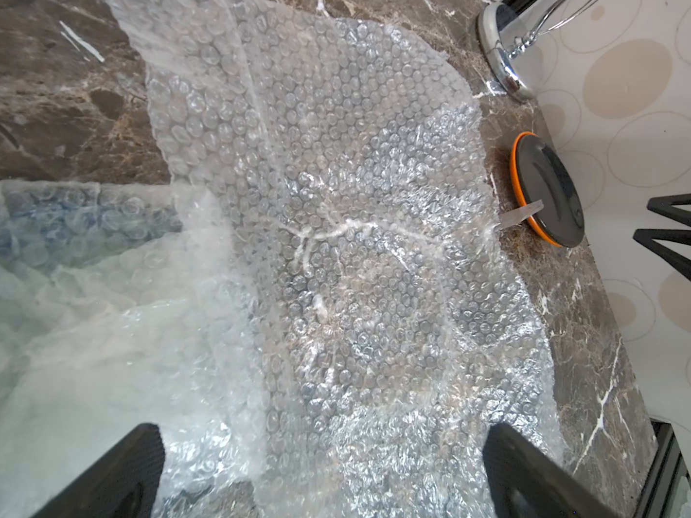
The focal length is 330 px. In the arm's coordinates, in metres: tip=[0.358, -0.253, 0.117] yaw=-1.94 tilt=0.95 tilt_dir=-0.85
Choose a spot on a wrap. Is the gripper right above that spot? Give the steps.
Wrap: pixel (339, 192)
Going straight down, the gripper lands at: (237, 417)
Offset right in the image ≈ 0.078 m
Offset up in the image ≈ 0.147 m
Image right, in the arm's axes = (cos(yaw), sin(yaw)) = (cos(-1.94), sin(-1.94)) = (-0.361, -0.933)
Image up, in the arm's axes = (-sin(yaw), cos(yaw)) = (0.933, -0.361)
Move = offset right × image right + offset up × image up = 0.078 × (-0.361, -0.933) + 0.147 × (0.933, -0.361) = (0.109, -0.126) m
New position = tip + move = (0.358, -0.253) + (0.109, -0.126) = (0.467, -0.379) m
Length of the move = √(0.109² + (-0.126)²) = 0.167 m
Lined up (within 0.02 m)? 0.167 ≥ 0.02, so no
